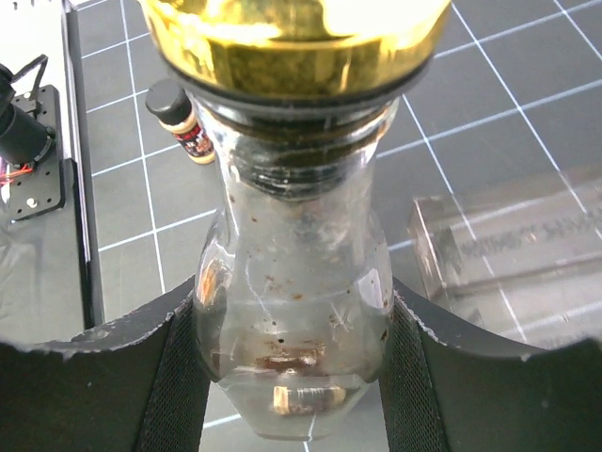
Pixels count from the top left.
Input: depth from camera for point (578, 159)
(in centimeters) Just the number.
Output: 37.5
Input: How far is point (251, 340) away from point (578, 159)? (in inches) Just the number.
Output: 16.6
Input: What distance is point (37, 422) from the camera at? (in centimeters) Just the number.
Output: 4.6
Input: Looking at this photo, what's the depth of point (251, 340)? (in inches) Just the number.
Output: 3.5
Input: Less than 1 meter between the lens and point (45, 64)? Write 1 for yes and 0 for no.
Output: 1
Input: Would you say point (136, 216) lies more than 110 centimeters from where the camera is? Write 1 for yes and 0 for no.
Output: 0
